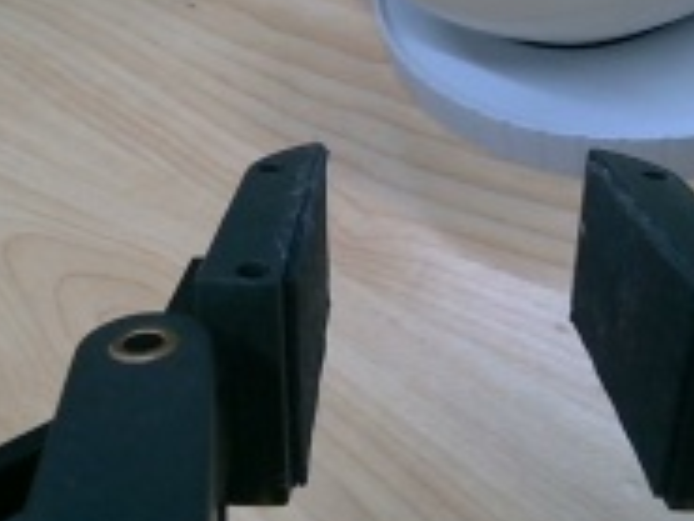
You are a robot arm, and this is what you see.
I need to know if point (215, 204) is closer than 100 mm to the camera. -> no
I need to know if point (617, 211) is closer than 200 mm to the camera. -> yes
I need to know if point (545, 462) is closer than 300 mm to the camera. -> yes
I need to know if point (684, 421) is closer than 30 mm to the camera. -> no
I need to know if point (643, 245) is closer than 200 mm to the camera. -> yes
